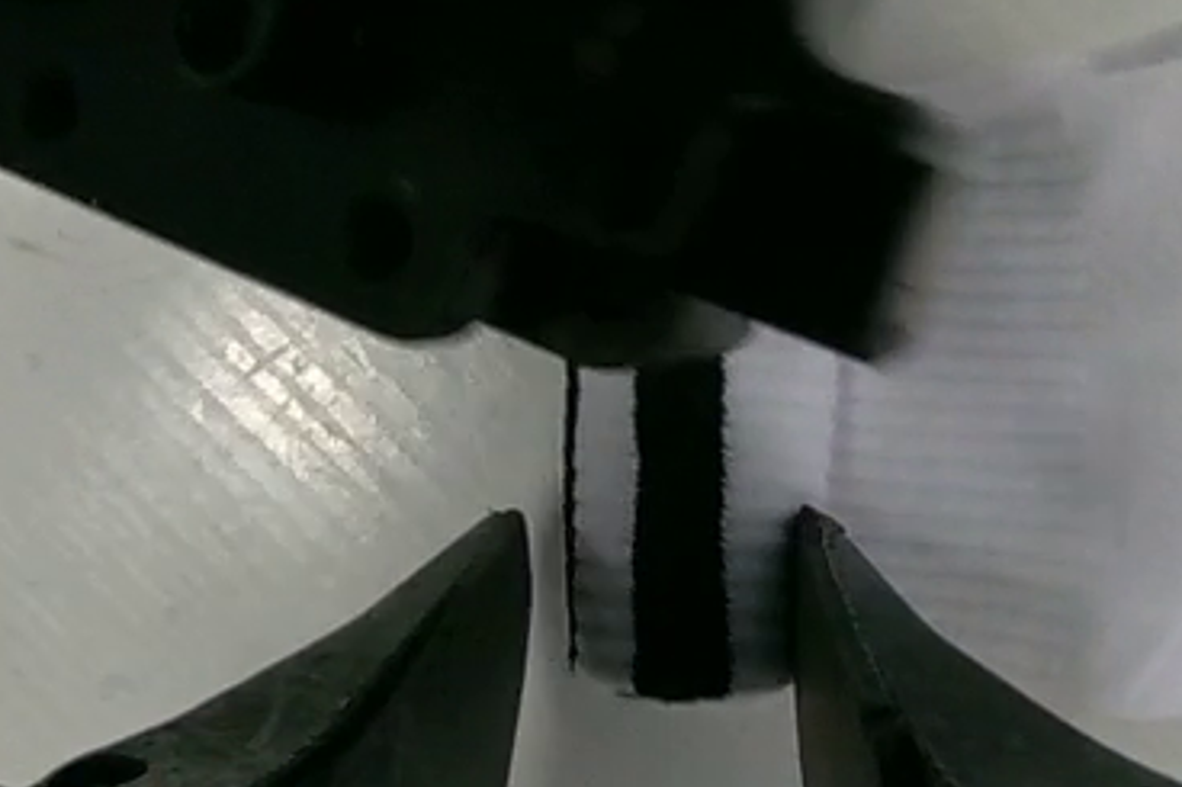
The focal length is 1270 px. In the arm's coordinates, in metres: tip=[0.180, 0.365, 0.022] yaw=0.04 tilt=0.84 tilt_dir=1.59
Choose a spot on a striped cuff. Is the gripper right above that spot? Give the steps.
Striped cuff: at (682, 547)
Going straight down, the gripper lands at: (656, 549)
Gap right in the picture ≈ 0.003 m
Gap up in the picture ≈ 0.000 m
Picture right, in the arm's axes = (cos(yaw), sin(yaw)) = (cos(0.04), sin(0.04)) = (0.999, 0.040)
Picture up, in the arm's axes = (-sin(yaw), cos(yaw)) = (-0.040, 0.999)
Move = gap right × picture right + gap up × picture up = 0.003 × (0.999, 0.040) + 0.000 × (-0.040, 0.999) = (0.003, 0.000) m
Goal = tip + move = (0.180, 0.365) + (0.003, 0.000) = (0.183, 0.365) m
Length of the move = √(0.003² + 0.000²) = 0.003 m
Lined up (within 0.02 m)? 0.003 < 0.02, so yes
